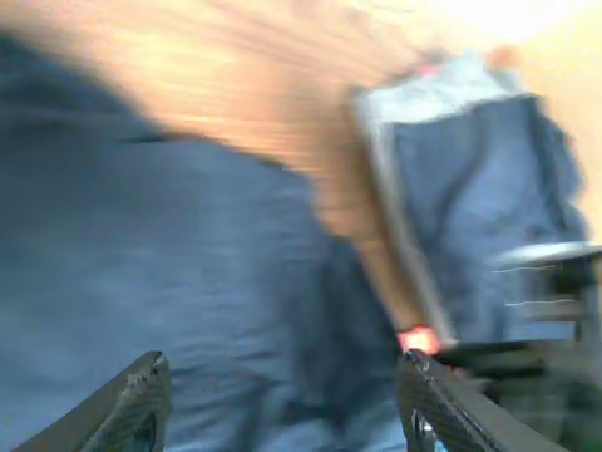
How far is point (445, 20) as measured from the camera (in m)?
0.656

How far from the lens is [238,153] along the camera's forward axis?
33.2 cm

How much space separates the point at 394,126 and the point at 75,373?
1.266ft

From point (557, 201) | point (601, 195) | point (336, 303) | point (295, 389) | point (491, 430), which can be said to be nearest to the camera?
point (491, 430)

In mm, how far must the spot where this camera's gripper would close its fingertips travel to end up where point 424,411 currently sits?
32

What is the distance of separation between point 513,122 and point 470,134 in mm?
86

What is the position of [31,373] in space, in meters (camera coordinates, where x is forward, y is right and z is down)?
(0.211, -0.145, 0.079)

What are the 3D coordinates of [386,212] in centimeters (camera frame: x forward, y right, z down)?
(43.5, 9.0, -1.4)

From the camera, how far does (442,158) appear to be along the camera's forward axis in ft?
1.603

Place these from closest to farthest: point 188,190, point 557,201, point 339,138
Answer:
point 188,190 < point 339,138 < point 557,201

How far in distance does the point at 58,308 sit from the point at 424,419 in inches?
8.56

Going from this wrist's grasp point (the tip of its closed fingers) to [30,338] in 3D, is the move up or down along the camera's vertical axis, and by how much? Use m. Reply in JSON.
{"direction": "down", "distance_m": 0.027}

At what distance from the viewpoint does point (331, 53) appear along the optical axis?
17.39 inches

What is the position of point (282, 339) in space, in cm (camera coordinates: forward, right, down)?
(32.3, -1.5, 9.0)

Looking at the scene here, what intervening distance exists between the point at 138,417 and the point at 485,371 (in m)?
0.194

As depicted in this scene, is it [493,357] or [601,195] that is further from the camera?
[601,195]

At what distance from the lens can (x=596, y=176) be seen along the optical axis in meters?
0.771

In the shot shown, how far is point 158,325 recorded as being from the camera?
0.260 m

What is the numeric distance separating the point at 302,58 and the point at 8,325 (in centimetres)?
33.8

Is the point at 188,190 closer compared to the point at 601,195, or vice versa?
the point at 188,190

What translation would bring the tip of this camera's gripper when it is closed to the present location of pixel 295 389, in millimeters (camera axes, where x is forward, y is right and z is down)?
(225, 0, 95)

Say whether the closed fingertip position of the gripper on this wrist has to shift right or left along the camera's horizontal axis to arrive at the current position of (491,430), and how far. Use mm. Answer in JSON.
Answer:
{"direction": "right", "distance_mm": 33}

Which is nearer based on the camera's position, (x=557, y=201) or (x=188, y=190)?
(x=188, y=190)

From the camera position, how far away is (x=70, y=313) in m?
0.229

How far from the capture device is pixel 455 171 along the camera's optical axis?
489 millimetres

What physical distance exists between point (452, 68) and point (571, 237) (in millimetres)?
311

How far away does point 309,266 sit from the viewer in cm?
35.7
